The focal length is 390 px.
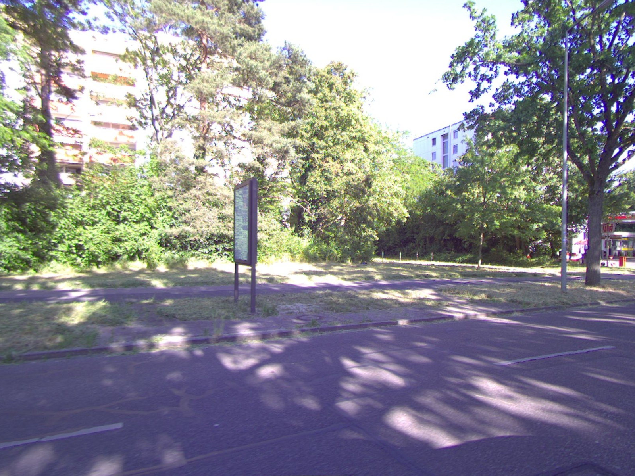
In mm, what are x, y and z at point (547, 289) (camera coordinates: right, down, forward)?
(7482, 1604, 12819)

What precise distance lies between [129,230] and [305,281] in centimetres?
951

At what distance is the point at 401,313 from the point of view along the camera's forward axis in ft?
30.5

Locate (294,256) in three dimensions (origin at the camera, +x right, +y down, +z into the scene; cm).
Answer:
(-143, 113, 2462)

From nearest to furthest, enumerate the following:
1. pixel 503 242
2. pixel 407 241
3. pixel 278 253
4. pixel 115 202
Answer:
pixel 115 202
pixel 278 253
pixel 503 242
pixel 407 241

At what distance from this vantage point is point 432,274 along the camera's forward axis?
18.9 metres

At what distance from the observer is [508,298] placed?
1188 centimetres

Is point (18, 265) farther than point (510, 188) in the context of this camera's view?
No

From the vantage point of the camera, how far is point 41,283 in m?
12.0

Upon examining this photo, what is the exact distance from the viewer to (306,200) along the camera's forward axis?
99.5ft

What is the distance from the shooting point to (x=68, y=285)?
1231 cm

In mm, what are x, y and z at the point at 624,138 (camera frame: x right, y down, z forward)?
(11054, -3445, 14276)

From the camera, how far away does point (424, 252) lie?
4416cm

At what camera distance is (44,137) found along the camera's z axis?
16006 millimetres

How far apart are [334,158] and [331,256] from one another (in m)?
7.99

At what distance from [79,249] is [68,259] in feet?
3.35

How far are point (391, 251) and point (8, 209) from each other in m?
42.0

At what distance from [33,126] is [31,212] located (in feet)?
11.4

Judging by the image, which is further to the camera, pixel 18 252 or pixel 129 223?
pixel 129 223

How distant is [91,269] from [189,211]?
4878 mm

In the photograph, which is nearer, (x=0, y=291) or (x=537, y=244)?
(x=0, y=291)

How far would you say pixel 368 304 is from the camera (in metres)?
10.3

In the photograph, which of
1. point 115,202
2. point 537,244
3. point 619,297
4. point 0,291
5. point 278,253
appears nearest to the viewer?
point 0,291
